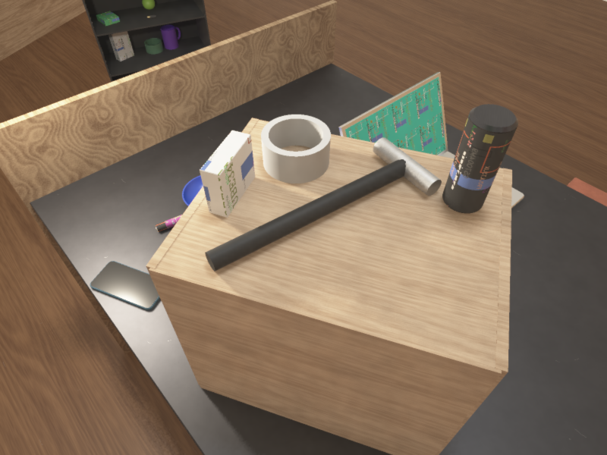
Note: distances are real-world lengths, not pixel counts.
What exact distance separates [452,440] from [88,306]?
1.59 m

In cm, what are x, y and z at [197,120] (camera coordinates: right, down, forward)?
(-31.1, -31.4, 128.2)

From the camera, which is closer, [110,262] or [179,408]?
[179,408]

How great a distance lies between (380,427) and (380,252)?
0.28 m

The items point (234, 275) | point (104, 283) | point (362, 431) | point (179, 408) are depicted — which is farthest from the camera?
point (104, 283)

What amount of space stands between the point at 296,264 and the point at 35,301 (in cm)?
175.0

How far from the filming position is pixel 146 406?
60.80 inches

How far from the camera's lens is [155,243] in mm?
986

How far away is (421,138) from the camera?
1106mm

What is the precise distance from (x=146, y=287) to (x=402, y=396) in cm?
58.0

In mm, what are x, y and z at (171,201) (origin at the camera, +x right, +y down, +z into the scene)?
(-325, -65, 1076)

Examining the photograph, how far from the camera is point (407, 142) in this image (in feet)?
3.54

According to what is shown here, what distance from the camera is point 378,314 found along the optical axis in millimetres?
468

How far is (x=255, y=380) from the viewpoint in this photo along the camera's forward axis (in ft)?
2.14

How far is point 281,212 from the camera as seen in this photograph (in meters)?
0.57

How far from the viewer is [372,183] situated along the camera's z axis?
574 millimetres

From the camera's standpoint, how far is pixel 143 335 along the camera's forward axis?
83.3 cm

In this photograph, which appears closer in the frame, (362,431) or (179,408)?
(362,431)

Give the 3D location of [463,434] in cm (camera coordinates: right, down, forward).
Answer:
(26.3, 34.0, 71.5)

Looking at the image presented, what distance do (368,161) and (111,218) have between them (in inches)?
26.91

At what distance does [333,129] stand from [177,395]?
0.84m

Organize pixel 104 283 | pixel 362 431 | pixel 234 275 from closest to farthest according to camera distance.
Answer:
1. pixel 234 275
2. pixel 362 431
3. pixel 104 283

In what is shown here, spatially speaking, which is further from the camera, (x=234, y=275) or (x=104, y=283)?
(x=104, y=283)
